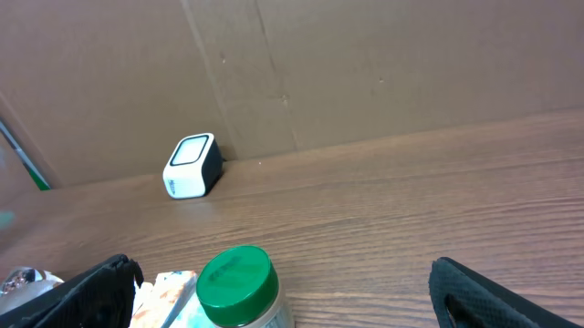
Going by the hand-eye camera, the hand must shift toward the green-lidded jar down.
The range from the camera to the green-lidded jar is 22.8 centimeters.
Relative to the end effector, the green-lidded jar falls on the left.
